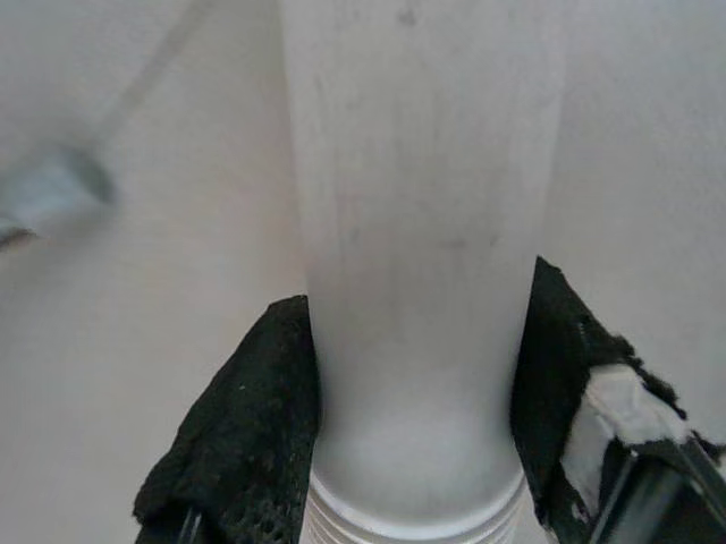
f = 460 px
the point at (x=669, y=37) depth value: 0.130 m
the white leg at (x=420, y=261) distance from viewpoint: 0.061 m
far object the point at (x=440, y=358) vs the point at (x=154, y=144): the point at (x=154, y=144)
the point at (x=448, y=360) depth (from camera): 0.067 m
